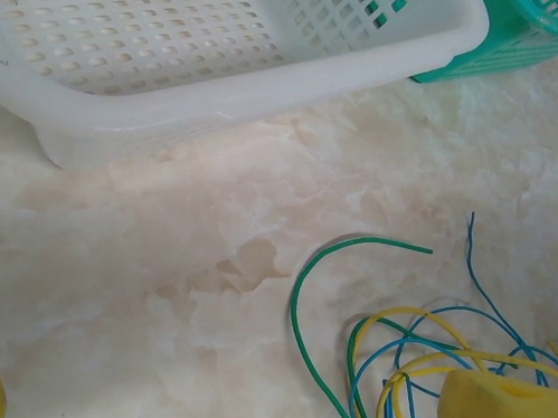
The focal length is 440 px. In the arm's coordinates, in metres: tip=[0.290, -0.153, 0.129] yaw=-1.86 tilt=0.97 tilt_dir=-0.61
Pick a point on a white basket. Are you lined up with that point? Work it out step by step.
White basket: at (125, 56)
Going straight down, the gripper lands at: (109, 412)
Offset right in the picture ≈ -0.014 m (measured in the arm's xy plane; from this camera angle, the point appears right of the landing spot)
Offset up in the picture ≈ 0.191 m
Picture right, in the arm's axes = (cos(yaw), sin(yaw)) = (cos(-1.86), sin(-1.86)) = (-0.285, -0.958)
Picture up, in the arm's axes = (-sin(yaw), cos(yaw)) = (0.958, -0.285)
Move = offset right × picture right + offset up × picture up = -0.014 × (-0.285, -0.958) + 0.191 × (0.958, -0.285) = (0.187, -0.041) m
New position = tip + move = (0.290, -0.153) + (0.187, -0.041) = (0.477, -0.194) m
Distance to move = √(0.187² + (-0.041)²) = 0.191 m
Lined up (within 0.02 m)? 0.191 ≥ 0.02, so no
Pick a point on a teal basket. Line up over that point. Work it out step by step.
Teal basket: at (535, 31)
Going straight down, the gripper lands at: (109, 412)
Offset right in the picture ≈ 0.229 m
Offset up in the picture ≈ 0.230 m
Picture right, in the arm's axes = (cos(yaw), sin(yaw)) = (cos(-1.86), sin(-1.86)) = (-0.285, -0.958)
Picture up, in the arm's axes = (-sin(yaw), cos(yaw)) = (0.958, -0.285)
Move = offset right × picture right + offset up × picture up = 0.229 × (-0.285, -0.958) + 0.230 × (0.958, -0.285) = (0.155, -0.285) m
New position = tip + move = (0.290, -0.153) + (0.155, -0.285) = (0.445, -0.438) m
Distance to move = √(0.155² + (-0.285)²) = 0.324 m
Lined up to begin with (within 0.02 m)? 0.324 ≥ 0.02, so no
